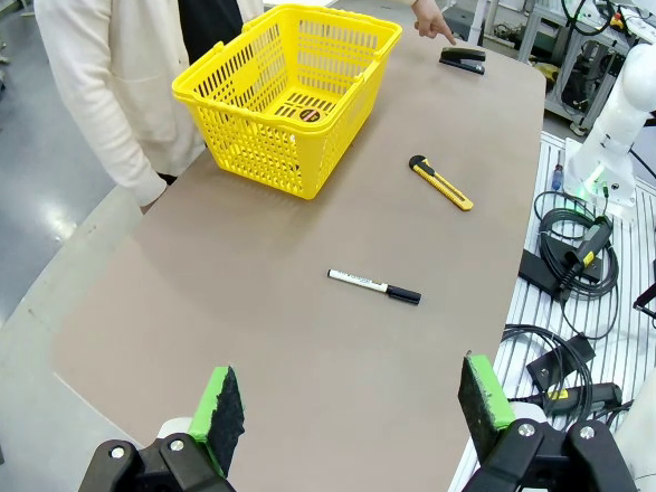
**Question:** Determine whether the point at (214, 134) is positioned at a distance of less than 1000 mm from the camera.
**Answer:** Yes

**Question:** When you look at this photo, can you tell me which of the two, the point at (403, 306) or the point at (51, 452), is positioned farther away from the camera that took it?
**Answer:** The point at (51, 452)

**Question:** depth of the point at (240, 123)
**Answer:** About 539 mm

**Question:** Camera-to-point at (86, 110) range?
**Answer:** About 549 mm

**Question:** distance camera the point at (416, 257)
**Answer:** About 605 mm

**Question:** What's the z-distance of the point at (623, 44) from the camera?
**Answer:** About 1526 mm

